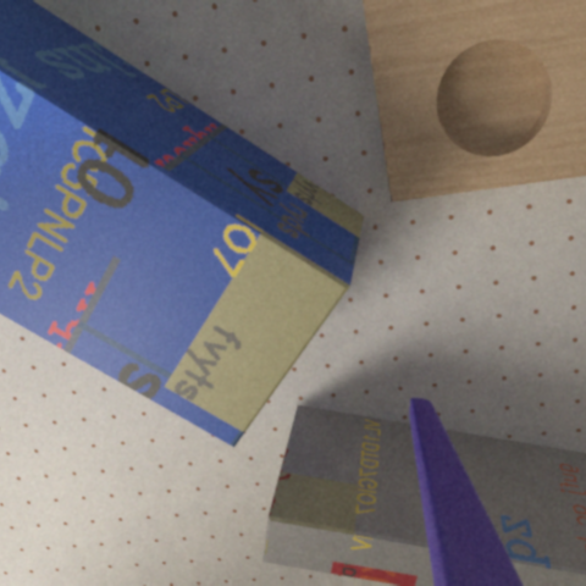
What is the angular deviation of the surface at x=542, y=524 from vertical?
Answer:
0°
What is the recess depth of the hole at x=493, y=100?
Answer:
1 centimetre
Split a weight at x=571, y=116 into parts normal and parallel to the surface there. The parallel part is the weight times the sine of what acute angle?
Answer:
0°
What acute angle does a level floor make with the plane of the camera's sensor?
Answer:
25°
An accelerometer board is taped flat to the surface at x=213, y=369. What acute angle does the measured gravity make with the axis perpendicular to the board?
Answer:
0°
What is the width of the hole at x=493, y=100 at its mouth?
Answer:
3 centimetres
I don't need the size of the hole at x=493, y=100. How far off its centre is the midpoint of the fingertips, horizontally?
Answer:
8 centimetres
